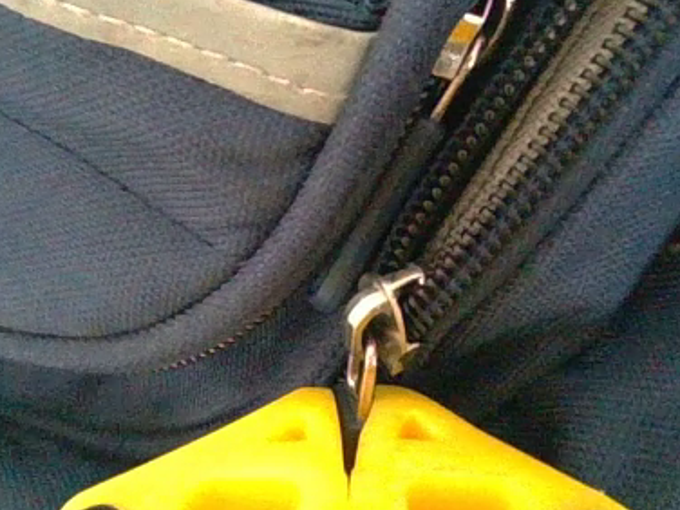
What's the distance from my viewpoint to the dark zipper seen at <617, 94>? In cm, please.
7.9 centimeters
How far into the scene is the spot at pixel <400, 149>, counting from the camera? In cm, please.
9.1 centimeters
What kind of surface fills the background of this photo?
The background is dark blue woven fabric with seams and zippers.
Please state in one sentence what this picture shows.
The picture shows a close-up of a dark blue fabric item with zippers, where the yellow jaws of a gripper are positioned at a metal zipper pull.
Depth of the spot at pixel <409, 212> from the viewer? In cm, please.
9.6 centimeters
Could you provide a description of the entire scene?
A dark blue fabric item with piped edges and a pale grey stitched strip fills most of the view. Dark zipper teeth run diagonally towards the upper right, with metal zipper hardware visible near the centre and at the top. Two yellow gripper jaws extend from the bottom edge and meet near the central metal pull.
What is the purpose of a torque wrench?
A torque wrench is used to tighten a fastener to a specified torque.
